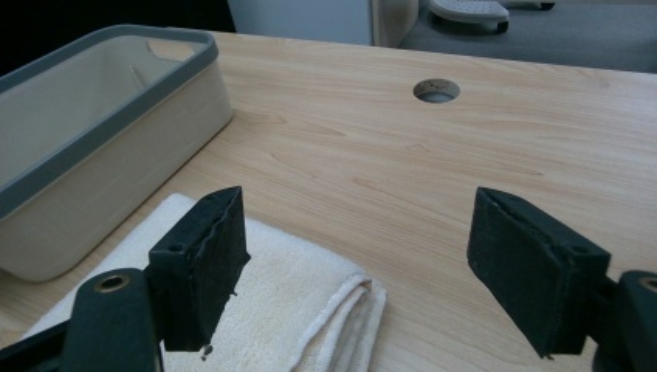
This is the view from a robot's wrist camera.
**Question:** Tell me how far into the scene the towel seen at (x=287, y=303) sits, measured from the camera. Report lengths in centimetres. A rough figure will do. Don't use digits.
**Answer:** seventeen centimetres

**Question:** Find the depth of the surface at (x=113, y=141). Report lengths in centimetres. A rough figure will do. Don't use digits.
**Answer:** twenty-six centimetres

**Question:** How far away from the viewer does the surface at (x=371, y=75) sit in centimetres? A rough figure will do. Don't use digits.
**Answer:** forty-one centimetres

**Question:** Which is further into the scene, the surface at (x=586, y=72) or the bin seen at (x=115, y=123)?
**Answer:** the surface at (x=586, y=72)

